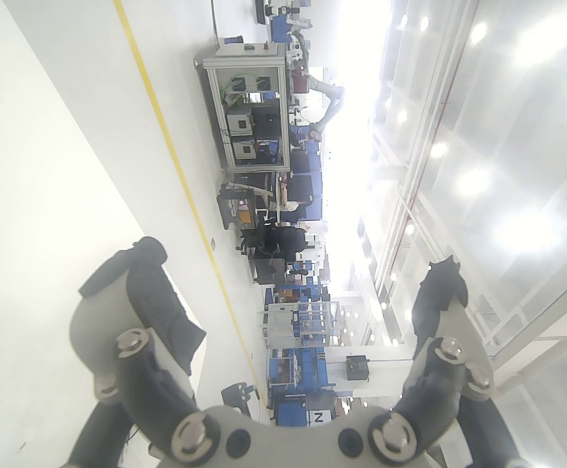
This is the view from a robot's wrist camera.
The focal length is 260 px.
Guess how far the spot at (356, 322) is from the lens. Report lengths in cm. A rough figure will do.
Looks like 688 centimeters.
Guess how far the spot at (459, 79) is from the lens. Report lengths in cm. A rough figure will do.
Looks like 494 centimeters.
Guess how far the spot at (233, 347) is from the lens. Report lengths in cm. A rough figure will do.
Looks like 351 centimeters.
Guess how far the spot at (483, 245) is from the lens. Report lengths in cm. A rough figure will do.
Looks like 466 centimeters.
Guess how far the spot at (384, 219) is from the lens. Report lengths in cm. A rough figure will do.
Looks like 686 centimeters.
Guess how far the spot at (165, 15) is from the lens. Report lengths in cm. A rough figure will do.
Looks like 236 centimeters.
